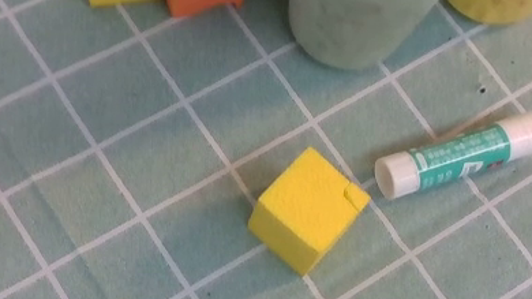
how wide is the yellow block @ <311, 202>, more than 3 centimeters? Write 1 for yes and 0 for no.
1
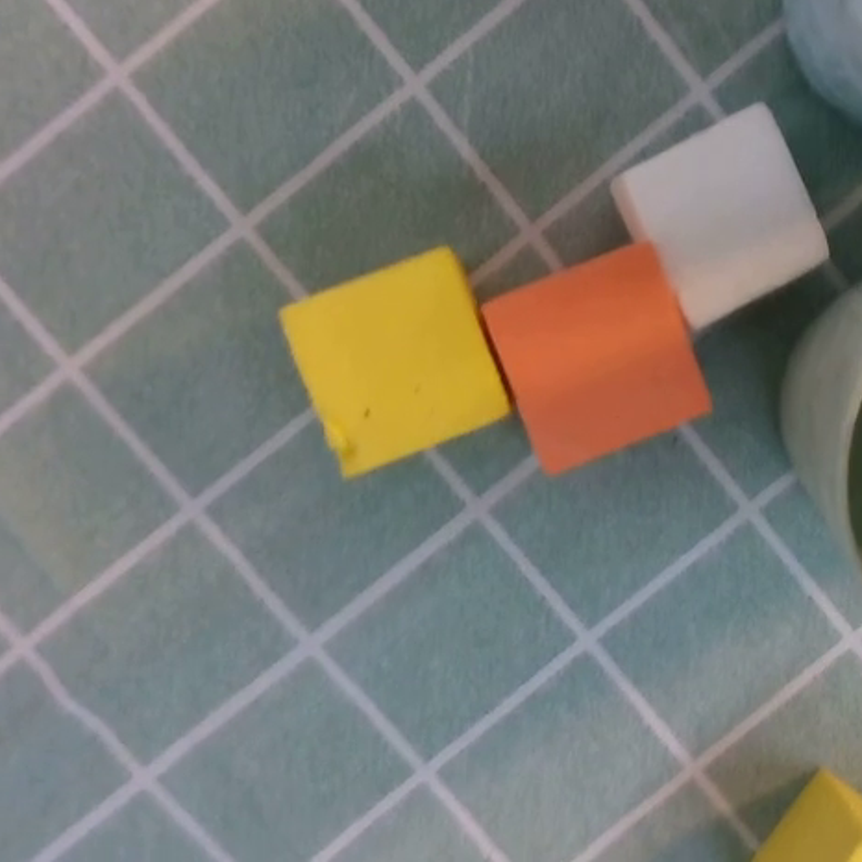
how wide is the white block @ <724, 206>, more than 8 centimeters? Write 1 for yes and 0 for no.
0
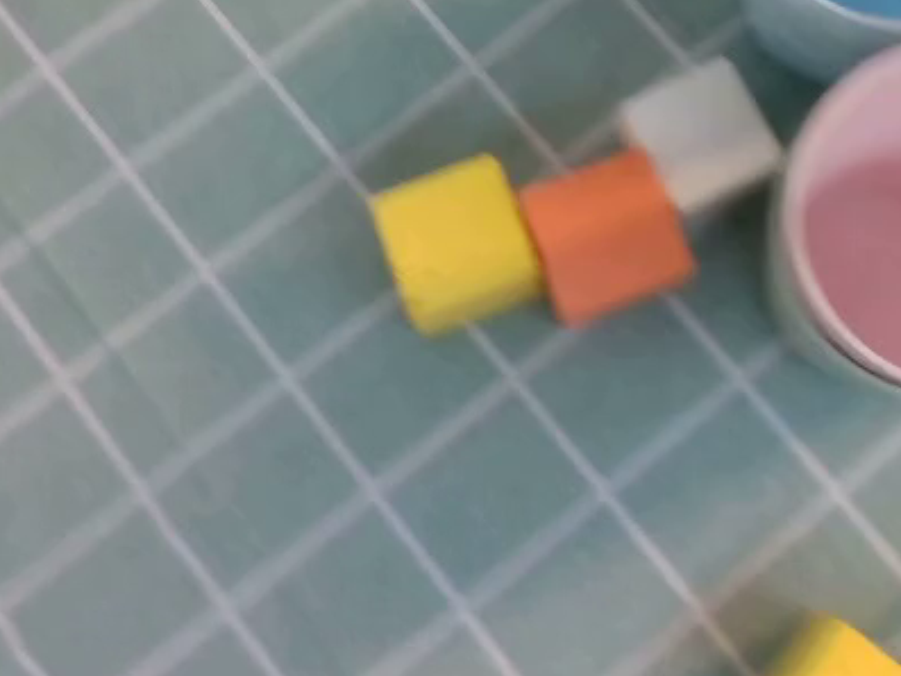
how wide is the small white block @ <697, 121>, more than 2 centimeters? Write 1 for yes and 0 for no.
1
